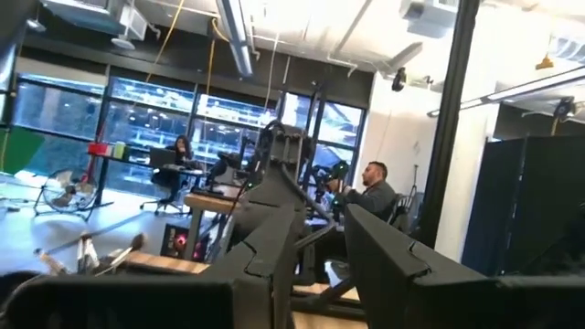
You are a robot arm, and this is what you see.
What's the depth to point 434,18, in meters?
2.897 m
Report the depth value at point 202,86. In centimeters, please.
452.1 cm
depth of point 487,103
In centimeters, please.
355.8 cm
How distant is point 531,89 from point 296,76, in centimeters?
297.3 cm
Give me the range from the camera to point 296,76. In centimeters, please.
464.5 cm
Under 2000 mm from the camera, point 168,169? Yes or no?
no
